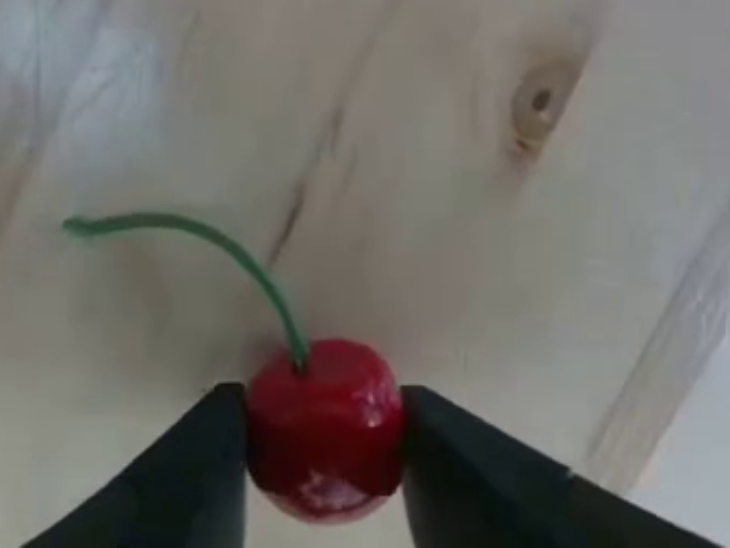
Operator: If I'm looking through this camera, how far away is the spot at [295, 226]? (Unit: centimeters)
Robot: 10.7 cm.
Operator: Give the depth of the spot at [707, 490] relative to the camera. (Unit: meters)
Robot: 0.138 m.
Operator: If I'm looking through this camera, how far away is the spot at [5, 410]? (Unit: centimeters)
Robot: 10.7 cm.
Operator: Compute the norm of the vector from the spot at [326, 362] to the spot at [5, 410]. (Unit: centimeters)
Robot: 5.3 cm.
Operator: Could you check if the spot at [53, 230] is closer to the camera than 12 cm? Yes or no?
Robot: Yes.
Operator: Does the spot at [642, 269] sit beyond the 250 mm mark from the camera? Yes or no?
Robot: No.
